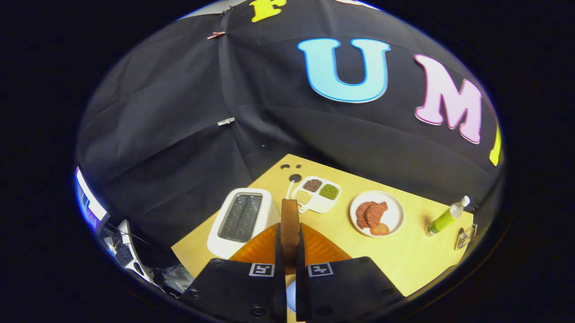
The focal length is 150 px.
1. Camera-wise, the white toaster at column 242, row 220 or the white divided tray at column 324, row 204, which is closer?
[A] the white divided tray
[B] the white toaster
[B]
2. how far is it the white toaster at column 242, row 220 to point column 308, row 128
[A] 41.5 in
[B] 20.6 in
[B]
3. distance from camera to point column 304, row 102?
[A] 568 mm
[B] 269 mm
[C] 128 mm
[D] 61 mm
[A]
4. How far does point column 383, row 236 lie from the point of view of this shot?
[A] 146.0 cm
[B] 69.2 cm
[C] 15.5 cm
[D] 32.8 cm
[D]
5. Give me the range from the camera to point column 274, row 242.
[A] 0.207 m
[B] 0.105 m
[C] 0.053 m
[B]
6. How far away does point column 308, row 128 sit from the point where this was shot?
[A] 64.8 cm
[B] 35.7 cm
[A]
